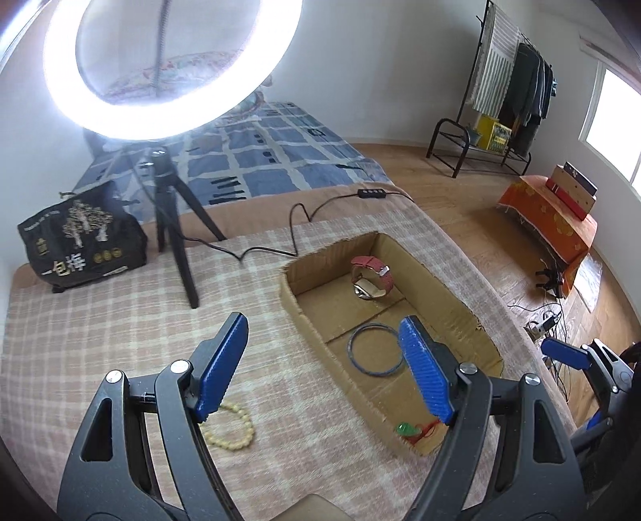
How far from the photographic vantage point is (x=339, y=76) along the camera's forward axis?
1.267 m

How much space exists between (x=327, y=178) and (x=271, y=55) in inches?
17.02

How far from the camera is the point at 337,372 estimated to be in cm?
21.5

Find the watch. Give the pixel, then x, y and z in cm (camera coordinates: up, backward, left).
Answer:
(371, 277), at (-3.0, -30.2, -6.2)

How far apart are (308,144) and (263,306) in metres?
0.629

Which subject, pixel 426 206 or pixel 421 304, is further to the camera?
pixel 426 206

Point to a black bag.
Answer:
[80,241]

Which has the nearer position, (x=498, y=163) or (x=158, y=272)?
(x=158, y=272)

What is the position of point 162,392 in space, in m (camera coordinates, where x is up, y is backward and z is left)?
(-0.049, -0.063, 0.055)

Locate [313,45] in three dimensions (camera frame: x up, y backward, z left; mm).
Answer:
(1208, -1060, 45)

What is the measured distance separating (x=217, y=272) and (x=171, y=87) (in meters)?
0.253

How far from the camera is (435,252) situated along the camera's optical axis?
1.379 feet

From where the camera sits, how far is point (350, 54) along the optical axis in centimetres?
116.6

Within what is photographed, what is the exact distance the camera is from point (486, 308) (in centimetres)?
33.6

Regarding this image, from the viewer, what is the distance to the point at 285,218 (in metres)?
0.438

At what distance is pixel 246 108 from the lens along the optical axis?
0.835 m

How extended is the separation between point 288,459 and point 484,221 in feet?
4.787

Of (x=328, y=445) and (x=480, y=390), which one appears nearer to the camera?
(x=480, y=390)

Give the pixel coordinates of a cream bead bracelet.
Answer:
[232, 427]

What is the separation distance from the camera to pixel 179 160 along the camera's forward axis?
0.603m
